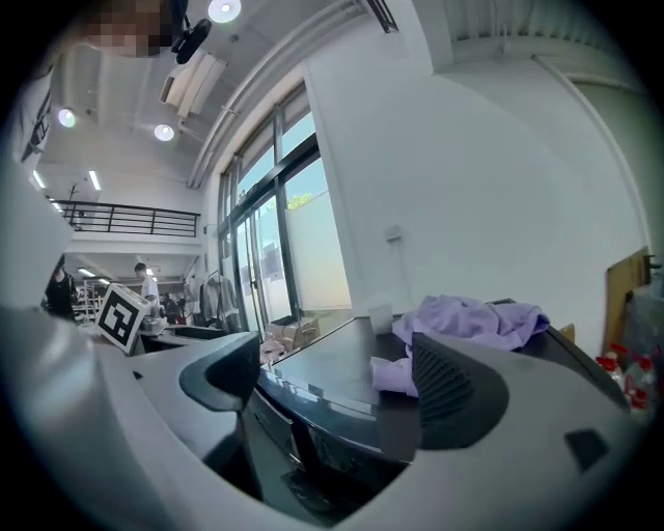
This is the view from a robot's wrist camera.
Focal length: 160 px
Prompt: Which lies at the greater depth: pixel 430,171 or pixel 272,162?
1) pixel 430,171
2) pixel 272,162
Response: 2

Prompt: Which of pixel 276,281 and pixel 218,220 is the camera farther from?
1) pixel 218,220
2) pixel 276,281
Response: 1

Prompt: Which object lies further away from the lens, pixel 281,162 or pixel 247,182?
1) pixel 281,162
2) pixel 247,182
Response: 2

Prompt: distance camera pixel 254,164
1) 8.30 m
2) 2.77 m
3) 4.79 m
Response: 2

Prompt: How much is the distance from pixel 254,164 to pixel 276,281?
1) 2.54 m
2) 1.03 m
3) 1.61 m
Response: 1

